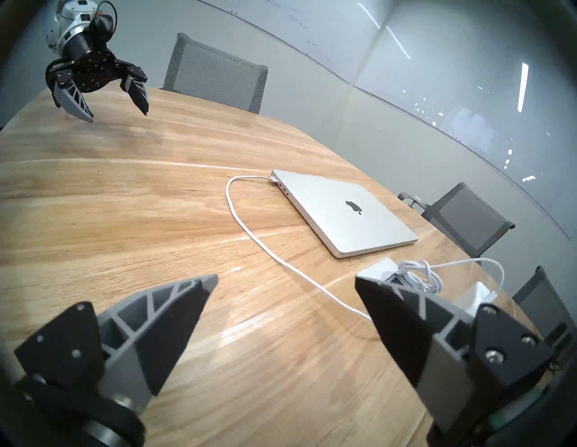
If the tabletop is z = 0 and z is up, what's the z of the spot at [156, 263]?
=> 0.0 cm
